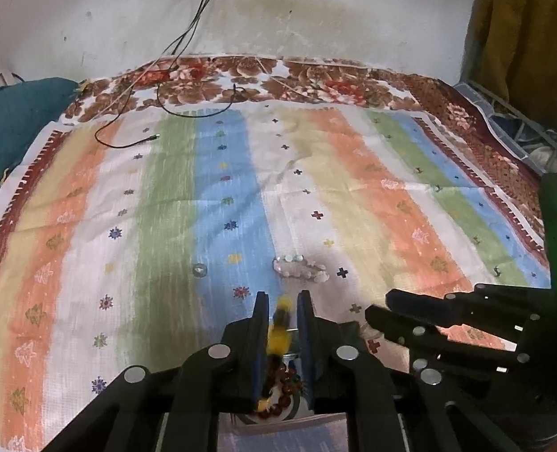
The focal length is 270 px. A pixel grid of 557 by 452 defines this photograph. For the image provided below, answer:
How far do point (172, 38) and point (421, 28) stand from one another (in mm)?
1036

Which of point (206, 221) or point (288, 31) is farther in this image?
point (288, 31)

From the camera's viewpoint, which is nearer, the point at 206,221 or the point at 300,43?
the point at 206,221

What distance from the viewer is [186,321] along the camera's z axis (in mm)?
303

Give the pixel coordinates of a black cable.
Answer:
(148, 139)

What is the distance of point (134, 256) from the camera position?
355 millimetres

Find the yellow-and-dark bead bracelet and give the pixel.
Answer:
[279, 337]

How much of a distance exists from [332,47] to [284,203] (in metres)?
0.835

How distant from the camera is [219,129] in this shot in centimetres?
62.8

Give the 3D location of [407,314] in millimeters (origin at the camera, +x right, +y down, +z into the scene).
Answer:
(88, 60, 166)

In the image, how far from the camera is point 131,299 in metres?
0.310

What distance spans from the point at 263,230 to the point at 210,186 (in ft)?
0.460

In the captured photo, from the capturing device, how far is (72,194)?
1.419 ft

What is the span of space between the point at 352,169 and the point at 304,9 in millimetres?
721

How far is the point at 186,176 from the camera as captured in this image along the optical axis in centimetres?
49.4

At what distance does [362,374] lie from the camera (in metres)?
0.064

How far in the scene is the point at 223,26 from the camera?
2.566 feet

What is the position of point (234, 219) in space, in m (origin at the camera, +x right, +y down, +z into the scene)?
(-0.069, -0.010, 0.430)

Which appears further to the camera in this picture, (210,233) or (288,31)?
(288,31)
